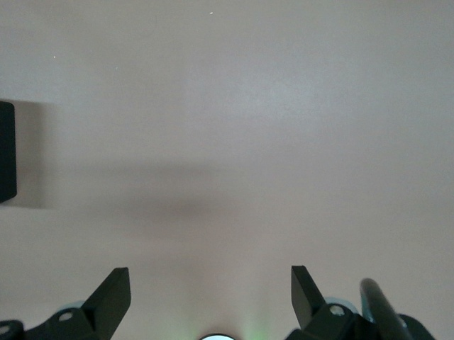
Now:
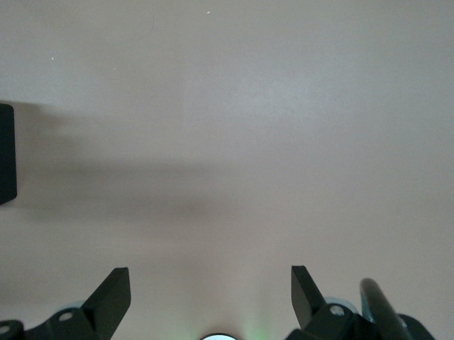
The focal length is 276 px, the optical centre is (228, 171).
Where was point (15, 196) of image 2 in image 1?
[14, 195]
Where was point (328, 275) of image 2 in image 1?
[327, 276]
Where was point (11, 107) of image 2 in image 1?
[12, 105]
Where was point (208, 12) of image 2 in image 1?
[210, 13]
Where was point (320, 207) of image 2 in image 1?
[320, 209]
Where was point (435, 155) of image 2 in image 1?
[435, 158]
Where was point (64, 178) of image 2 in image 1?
[65, 177]
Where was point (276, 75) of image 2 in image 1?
[278, 76]
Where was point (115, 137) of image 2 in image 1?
[116, 137]
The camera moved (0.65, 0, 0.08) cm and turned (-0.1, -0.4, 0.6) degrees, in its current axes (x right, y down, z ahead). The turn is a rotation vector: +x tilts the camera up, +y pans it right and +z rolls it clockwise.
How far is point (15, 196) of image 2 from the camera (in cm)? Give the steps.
Same point in image 1: (14, 195)
Lens distortion: small
Without the rotation = (14, 195) rotated by (0.1, 0.4, -0.6) degrees = (17, 197)
Parallax in x = 17 − 15 = 2 px, too small to triangulate
Estimated depth ≈ 65.6 cm
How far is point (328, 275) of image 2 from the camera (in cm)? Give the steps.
Same point in image 1: (327, 276)
Lens distortion: small
Without the rotation = (327, 276) rotated by (0.1, 0.4, -0.6) degrees = (330, 275)
Parallax in x = 330 − 328 = 2 px, too small to triangulate
Estimated depth ≈ 69.3 cm
